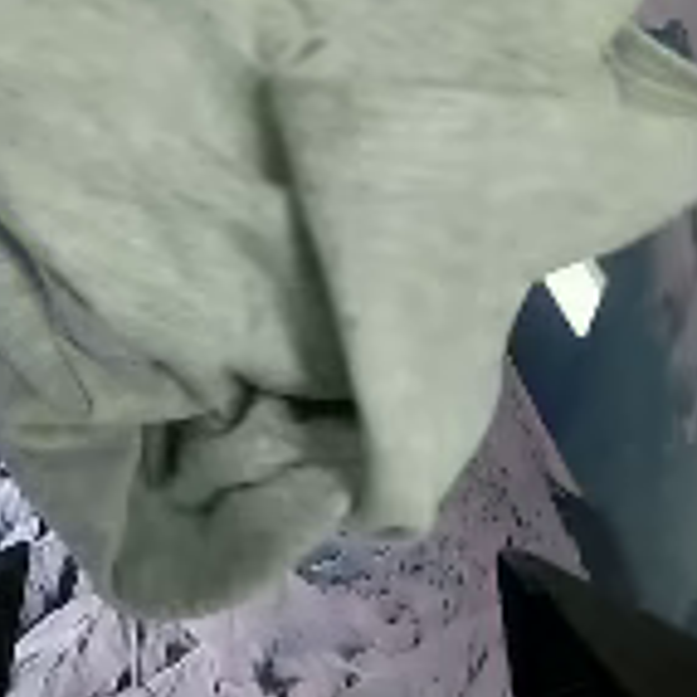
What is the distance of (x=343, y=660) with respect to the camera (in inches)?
15.22

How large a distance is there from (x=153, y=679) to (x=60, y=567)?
49 millimetres

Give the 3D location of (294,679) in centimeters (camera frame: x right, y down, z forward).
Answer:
(-1.7, 10.6, 36.9)

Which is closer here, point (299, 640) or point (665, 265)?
point (299, 640)

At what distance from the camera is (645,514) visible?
0.544 metres

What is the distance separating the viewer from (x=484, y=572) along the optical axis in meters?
0.449

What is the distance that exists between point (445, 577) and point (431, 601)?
0.011 metres

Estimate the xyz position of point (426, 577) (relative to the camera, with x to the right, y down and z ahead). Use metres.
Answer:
(0.028, 0.082, 0.420)

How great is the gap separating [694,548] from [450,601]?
200 mm

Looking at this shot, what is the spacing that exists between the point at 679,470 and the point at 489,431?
0.160m

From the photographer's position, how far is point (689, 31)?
55.2cm

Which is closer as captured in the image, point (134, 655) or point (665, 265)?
point (134, 655)

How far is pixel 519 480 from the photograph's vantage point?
1.522 ft

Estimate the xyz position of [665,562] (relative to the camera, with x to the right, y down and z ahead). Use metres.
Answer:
(0.149, 0.101, 0.562)

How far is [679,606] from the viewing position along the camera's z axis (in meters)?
0.576

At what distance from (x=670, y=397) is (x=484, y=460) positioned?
0.147 meters

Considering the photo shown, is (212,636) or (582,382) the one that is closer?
(212,636)

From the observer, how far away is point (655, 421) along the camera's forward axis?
54.6cm

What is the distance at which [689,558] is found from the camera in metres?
0.581

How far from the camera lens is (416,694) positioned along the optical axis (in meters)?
0.419

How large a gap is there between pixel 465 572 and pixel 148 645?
15.3 cm
